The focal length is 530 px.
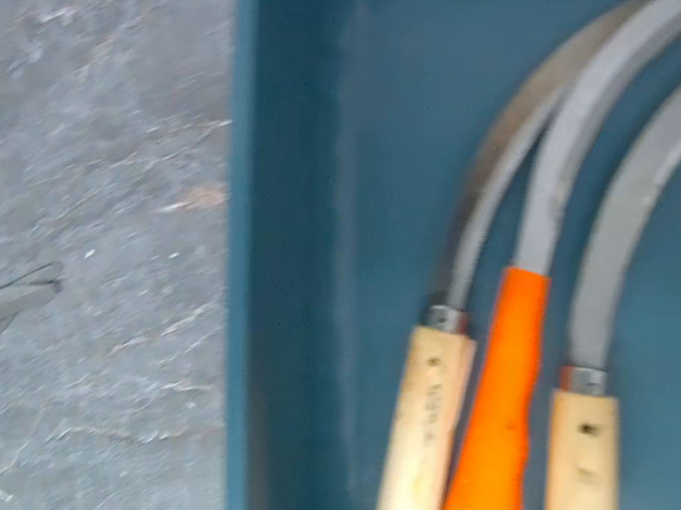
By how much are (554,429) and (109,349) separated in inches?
7.86

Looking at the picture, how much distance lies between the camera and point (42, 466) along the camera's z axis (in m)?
0.257

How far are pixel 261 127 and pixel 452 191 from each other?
8.3cm

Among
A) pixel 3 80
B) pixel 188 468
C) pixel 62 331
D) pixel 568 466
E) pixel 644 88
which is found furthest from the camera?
pixel 3 80

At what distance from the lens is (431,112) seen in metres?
0.219

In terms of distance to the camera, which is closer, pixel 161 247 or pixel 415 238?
pixel 415 238

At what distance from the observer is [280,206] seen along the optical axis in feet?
0.595

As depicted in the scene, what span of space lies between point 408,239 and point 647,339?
0.309 ft

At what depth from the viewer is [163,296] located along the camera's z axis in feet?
0.821

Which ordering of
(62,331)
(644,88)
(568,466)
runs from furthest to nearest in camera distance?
(62,331)
(644,88)
(568,466)

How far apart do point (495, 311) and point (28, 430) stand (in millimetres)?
231

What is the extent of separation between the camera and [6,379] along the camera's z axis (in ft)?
0.876

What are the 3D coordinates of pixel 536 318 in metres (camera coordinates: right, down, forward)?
(0.072, 0.022, 0.195)

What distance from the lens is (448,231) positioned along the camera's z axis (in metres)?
0.208

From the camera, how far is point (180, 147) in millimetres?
256

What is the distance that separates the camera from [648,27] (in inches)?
7.83

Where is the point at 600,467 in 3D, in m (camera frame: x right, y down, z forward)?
(0.086, 0.066, 0.174)

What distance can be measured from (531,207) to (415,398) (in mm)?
80

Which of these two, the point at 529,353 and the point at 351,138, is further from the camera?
the point at 351,138

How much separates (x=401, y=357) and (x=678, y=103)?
0.434 feet

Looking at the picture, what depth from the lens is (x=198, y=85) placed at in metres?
0.256

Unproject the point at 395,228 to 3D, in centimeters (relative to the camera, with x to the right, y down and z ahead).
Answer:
(2.2, -1.0, 21.8)

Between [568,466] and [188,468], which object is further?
[188,468]
